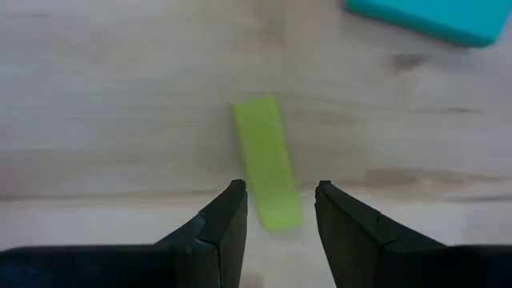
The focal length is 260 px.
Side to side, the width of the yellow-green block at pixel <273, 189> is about 2.5 centimetres.
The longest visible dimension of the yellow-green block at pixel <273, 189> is 7.8 centimetres.
